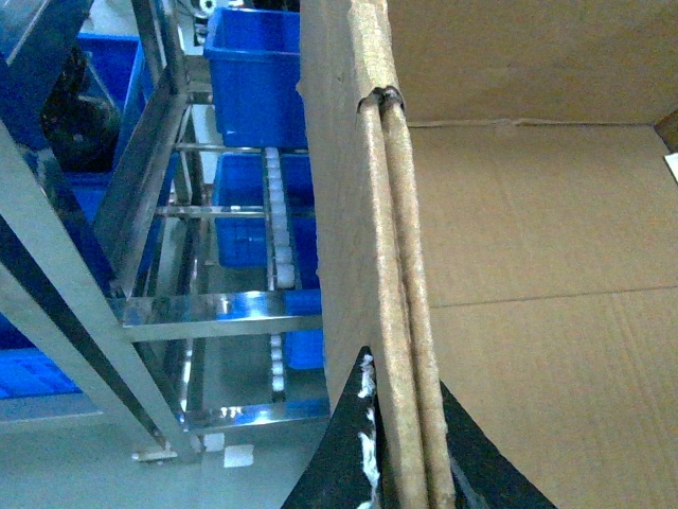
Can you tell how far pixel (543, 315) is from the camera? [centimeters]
27.8 cm.
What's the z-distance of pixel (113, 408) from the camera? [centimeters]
65.3 cm.
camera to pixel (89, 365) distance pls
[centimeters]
52.5 cm.
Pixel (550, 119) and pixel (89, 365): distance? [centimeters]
57.4 cm.
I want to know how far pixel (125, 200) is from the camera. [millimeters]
612 mm.
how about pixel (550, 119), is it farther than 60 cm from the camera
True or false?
False.
